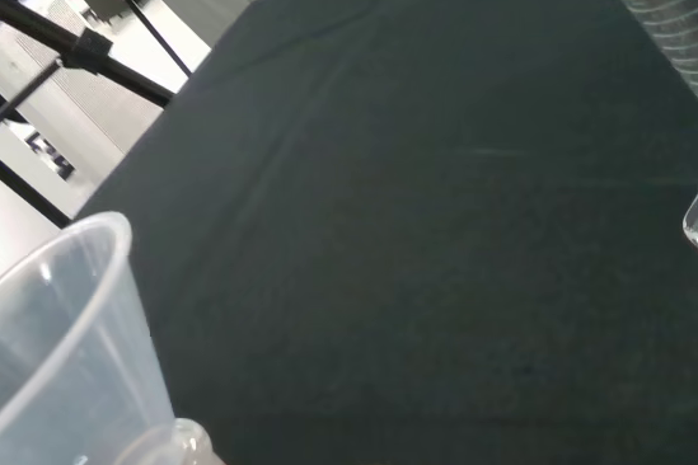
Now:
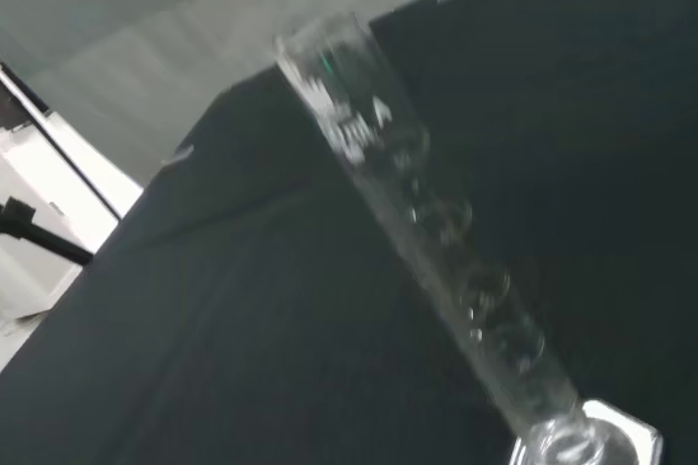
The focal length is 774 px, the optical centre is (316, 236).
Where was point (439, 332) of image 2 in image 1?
[601, 111]
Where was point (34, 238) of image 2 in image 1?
[114, 75]
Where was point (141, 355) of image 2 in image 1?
[224, 180]
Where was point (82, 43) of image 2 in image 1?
out of view
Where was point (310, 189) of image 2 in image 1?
out of view
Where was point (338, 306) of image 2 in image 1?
[459, 103]
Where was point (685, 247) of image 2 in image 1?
out of view
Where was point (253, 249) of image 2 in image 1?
[352, 61]
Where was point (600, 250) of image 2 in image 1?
out of view
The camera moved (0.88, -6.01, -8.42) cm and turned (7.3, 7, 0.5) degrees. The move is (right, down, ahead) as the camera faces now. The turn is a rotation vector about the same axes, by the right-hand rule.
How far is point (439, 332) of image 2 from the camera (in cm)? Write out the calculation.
Same point in image 1: (601, 111)
Lens distortion: small
With the camera's turn undone = (601, 111) rotated by (-7.3, -7, -0.5) degrees = (494, 211)
Disparity in y = 211 − 332 = -121 px
Pixels from centre = 211 − 236 = -25 px
Depth = (focal length × move down − pixels from centre × move ahead) / disparity = (774 × (-6.01) − (-25) × (-8.42)) / (-121) = (-4651.74 − 210.5) / (-121) = -4862.24 / (-121) = 40.2 cm
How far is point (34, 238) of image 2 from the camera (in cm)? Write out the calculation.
Same point in image 1: (114, 75)
Lens distortion: small
With the camera's turn undone = (114, 75) rotated by (-7.3, -7, -0.5) degrees = (13, 174)
Disparity in y = 174 − 238 = -64 px
Pixels from centre = 174 − 236 = -62 px
Depth = (focal length × move down − pixels from centre × move ahead) / disparity = (774 × (-6.01) − (-62) × (-8.42)) / (-64) = (-4651.74 − 522.04) / (-64) = -5173.78 / (-64) = 80.8 cm
